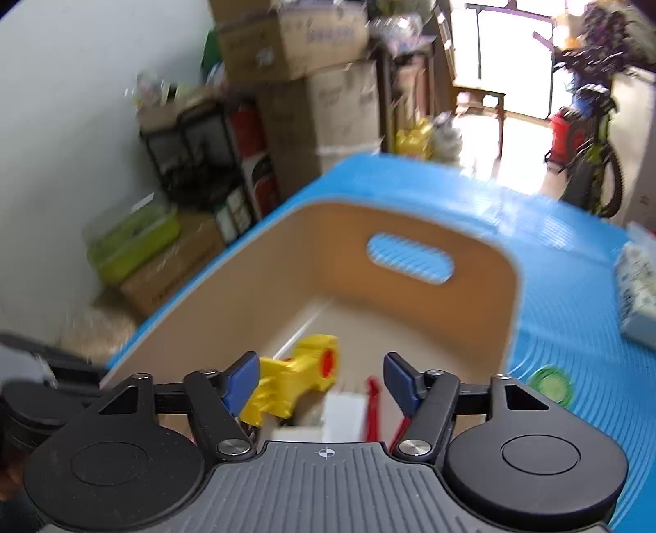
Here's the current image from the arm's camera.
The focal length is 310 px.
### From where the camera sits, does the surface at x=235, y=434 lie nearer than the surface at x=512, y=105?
Yes

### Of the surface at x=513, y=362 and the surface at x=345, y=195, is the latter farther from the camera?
Yes

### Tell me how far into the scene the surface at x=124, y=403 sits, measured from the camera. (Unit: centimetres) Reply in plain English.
Looks like 7.3 cm.

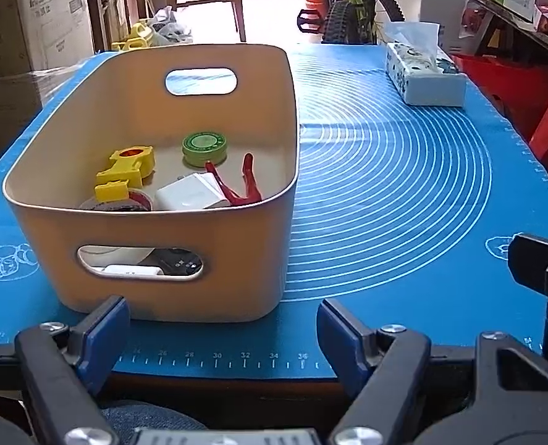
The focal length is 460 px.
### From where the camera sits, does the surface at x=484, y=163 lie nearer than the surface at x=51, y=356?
No

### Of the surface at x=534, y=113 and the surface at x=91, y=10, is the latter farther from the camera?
Yes

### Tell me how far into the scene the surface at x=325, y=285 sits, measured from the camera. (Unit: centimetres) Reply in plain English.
Looks like 36.0 cm.

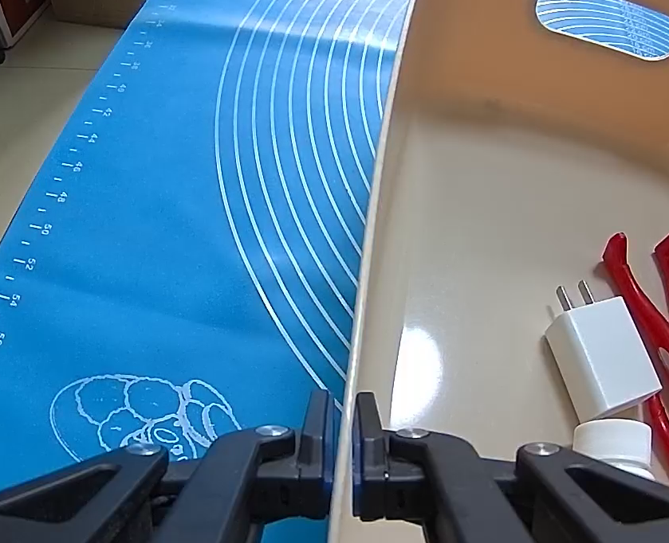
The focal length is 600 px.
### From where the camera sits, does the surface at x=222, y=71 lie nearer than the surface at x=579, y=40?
No

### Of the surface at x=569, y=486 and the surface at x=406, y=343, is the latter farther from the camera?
Yes

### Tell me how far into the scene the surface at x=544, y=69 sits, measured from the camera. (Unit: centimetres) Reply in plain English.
Looks like 28.9 cm.

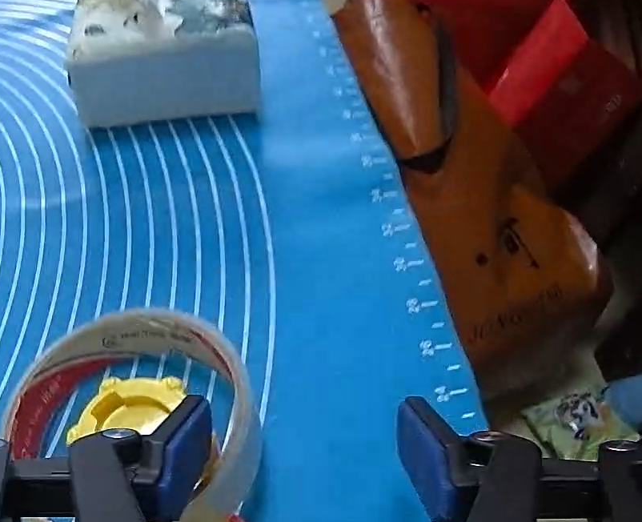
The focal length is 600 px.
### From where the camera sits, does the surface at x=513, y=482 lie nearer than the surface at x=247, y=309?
Yes

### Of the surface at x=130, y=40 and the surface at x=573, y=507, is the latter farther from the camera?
No

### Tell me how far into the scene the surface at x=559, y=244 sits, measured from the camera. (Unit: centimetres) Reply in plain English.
Looks like 60.6 cm.

